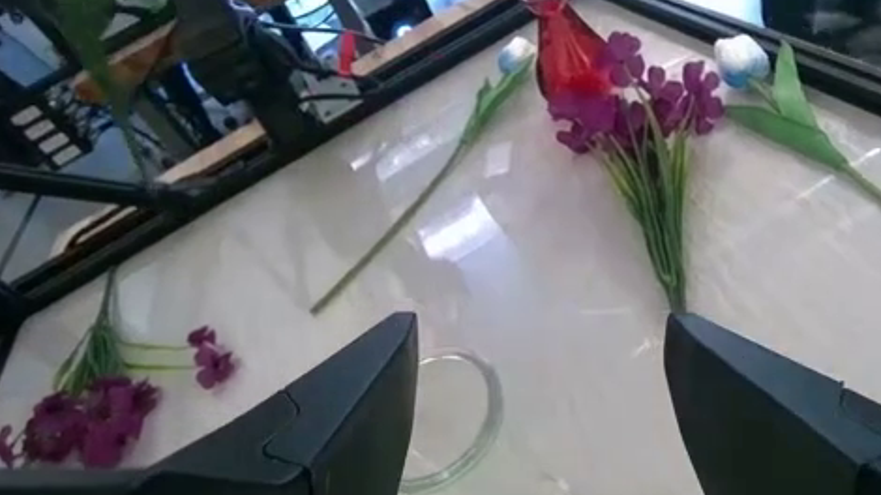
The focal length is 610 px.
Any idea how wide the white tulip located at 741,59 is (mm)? 32 mm.
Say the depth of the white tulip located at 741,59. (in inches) 17.1 in.
